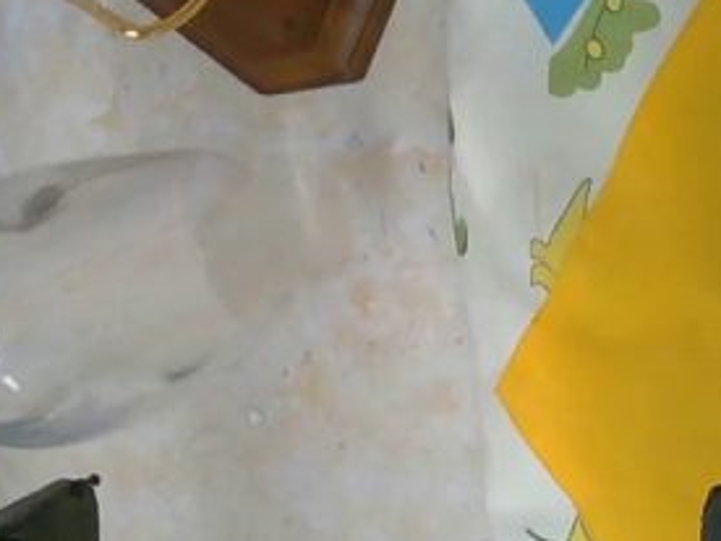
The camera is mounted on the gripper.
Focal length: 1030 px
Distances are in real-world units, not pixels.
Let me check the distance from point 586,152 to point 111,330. 0.130 m
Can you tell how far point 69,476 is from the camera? 0.533 m
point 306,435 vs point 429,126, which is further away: point 306,435
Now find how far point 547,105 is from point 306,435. 0.193 m
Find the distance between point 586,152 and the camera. 0.273 m
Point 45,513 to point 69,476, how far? 0.424 m
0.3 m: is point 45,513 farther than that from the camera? nope
